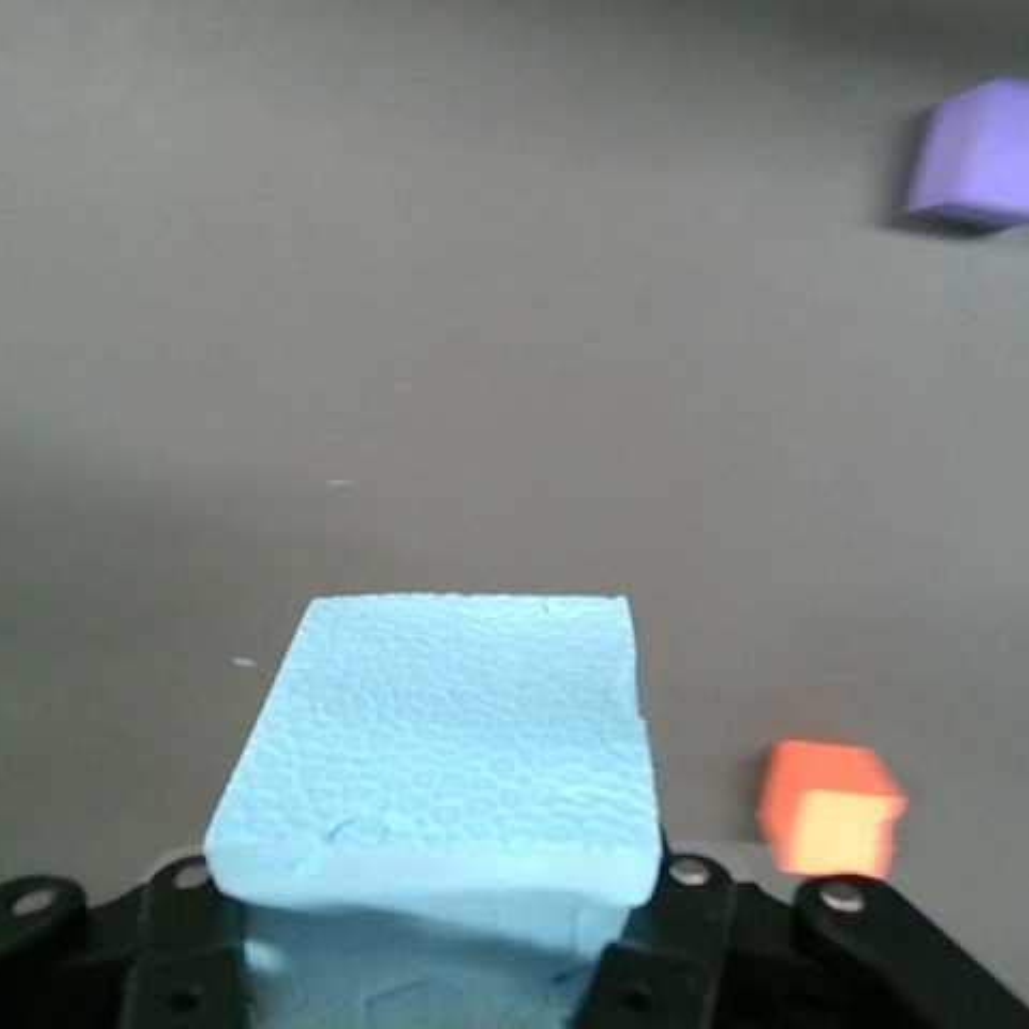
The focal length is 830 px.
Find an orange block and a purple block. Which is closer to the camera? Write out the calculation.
Orange block: pixel (837, 809), depth ≈ 52.5 cm
Purple block: pixel (1008, 153), depth ≈ 42.3 cm
Comparison: 42.3 < 52.5
Closer to the camera: purple block
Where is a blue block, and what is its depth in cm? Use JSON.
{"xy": [434, 772], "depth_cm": 11.0}
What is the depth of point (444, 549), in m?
0.554
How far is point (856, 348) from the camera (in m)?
0.509
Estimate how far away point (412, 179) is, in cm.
49.5
